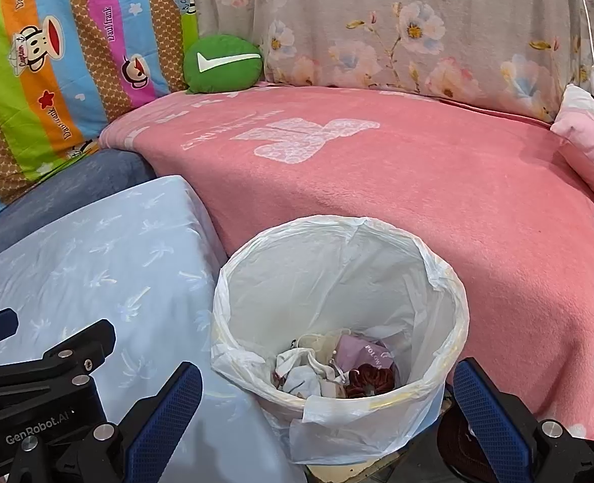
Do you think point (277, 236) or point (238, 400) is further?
point (277, 236)

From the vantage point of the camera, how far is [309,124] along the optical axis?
2.118ft

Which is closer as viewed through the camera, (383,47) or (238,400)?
(238,400)

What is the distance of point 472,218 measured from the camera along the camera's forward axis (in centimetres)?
33.1

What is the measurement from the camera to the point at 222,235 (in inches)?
24.82

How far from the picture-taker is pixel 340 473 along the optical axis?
0.34 meters

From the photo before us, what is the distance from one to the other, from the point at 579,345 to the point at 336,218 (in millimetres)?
325

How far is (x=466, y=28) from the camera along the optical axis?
62.4 cm

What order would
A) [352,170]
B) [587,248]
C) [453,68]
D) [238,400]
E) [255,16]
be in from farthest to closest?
1. [255,16]
2. [453,68]
3. [352,170]
4. [587,248]
5. [238,400]

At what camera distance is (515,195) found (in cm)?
36.5

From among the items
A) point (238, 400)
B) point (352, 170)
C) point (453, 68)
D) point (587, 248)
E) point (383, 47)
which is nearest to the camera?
point (238, 400)

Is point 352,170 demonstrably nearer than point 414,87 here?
Yes

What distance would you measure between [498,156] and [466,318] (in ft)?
1.27

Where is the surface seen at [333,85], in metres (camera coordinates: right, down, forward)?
(0.123, -0.595, 1.080)

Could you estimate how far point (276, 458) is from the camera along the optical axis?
0.19 meters

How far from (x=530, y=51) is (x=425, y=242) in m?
0.73

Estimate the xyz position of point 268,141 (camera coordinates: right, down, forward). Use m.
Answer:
(-0.056, -0.186, 0.563)

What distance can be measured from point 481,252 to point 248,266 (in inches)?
10.19

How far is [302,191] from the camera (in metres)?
0.43

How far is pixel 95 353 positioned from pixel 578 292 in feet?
1.32

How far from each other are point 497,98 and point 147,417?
98.5 cm

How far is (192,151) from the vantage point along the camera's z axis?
605mm

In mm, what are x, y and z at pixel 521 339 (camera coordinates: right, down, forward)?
(248, 102, 269)
